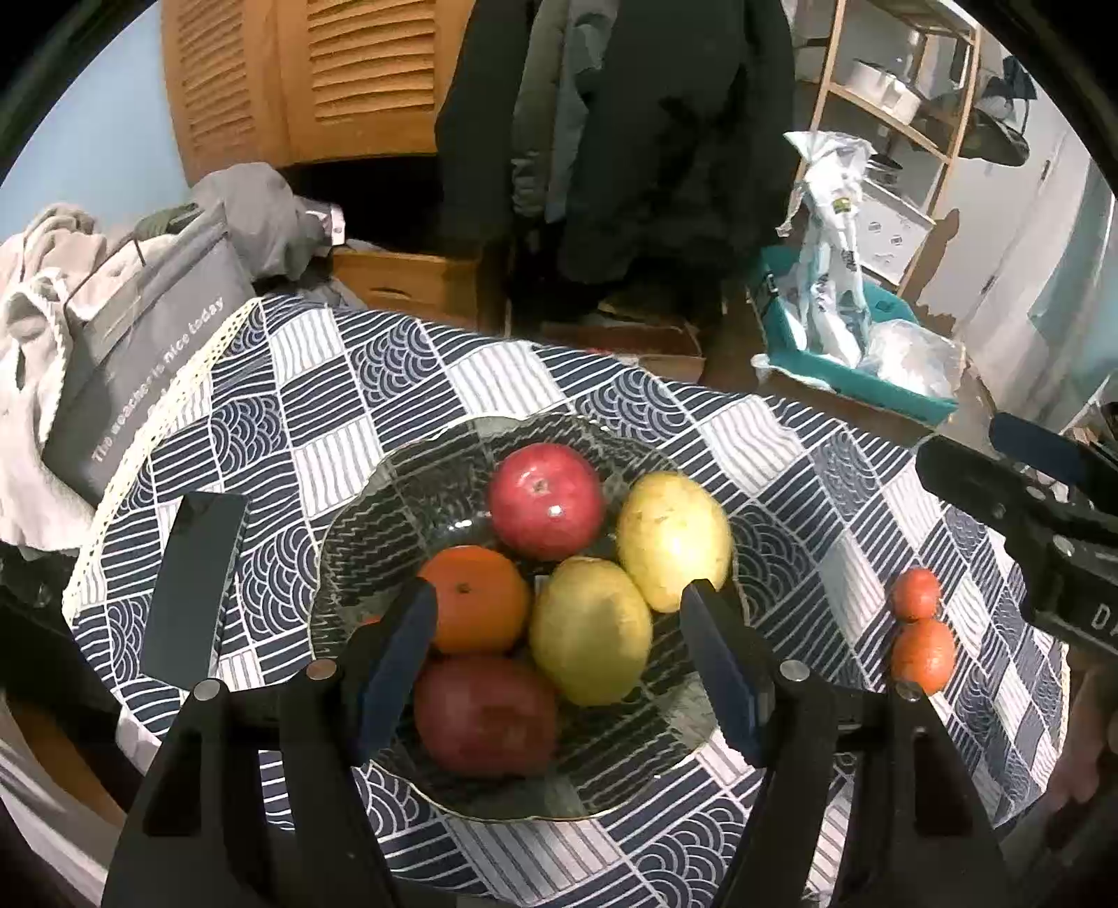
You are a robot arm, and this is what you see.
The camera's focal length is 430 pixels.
Tell me the width of the red apple at <546, 499> in the real world.
around 6.7 cm

Which of the two, the dark red fruit at <486, 716> or the red apple at <546, 499>, is further from the camera?
the red apple

Depth estimate for the dark phone at <196, 573>, please.
around 22.5 cm

